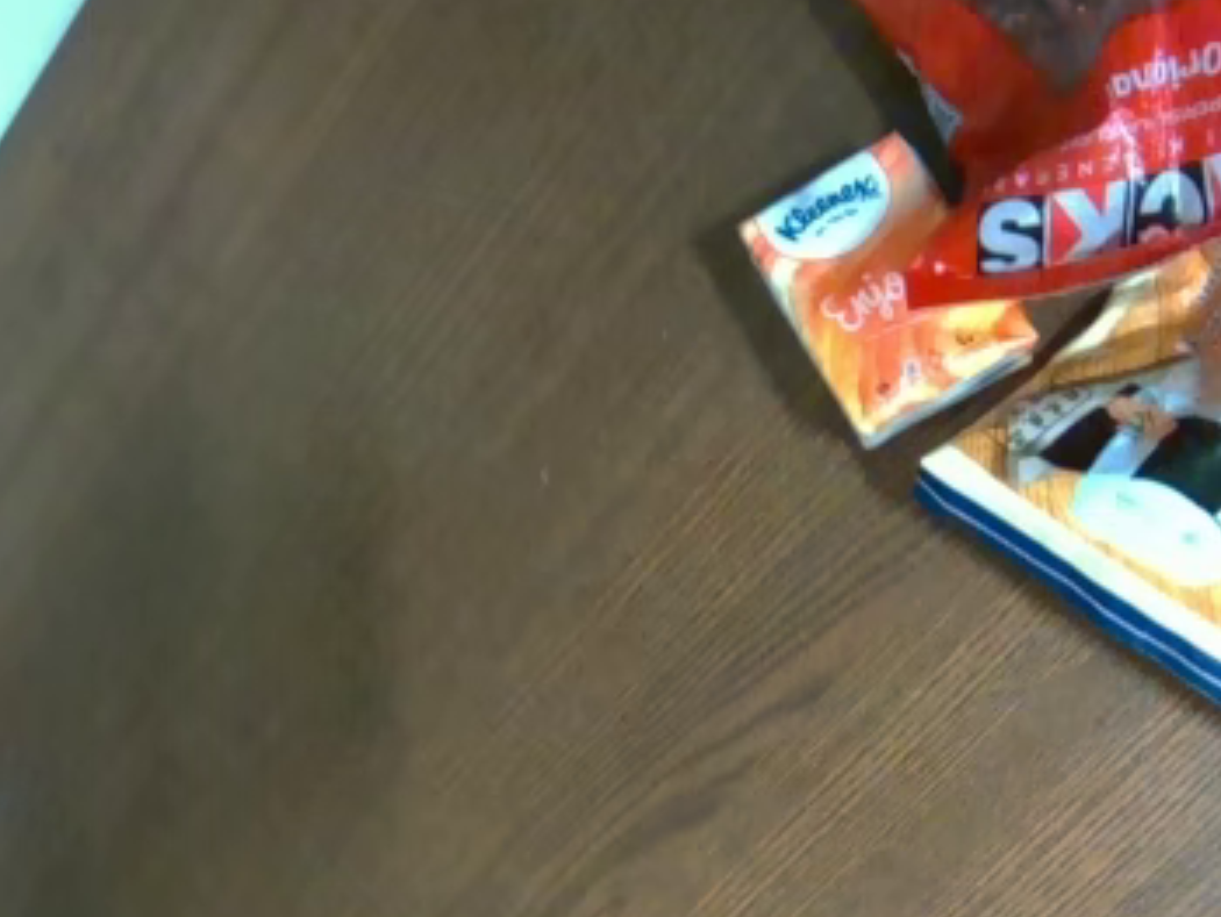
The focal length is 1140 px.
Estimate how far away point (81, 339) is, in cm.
47.7
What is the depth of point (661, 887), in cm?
36.3
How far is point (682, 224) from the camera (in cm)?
37.2
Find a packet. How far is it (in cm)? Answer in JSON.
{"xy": [835, 238], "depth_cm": 32.1}
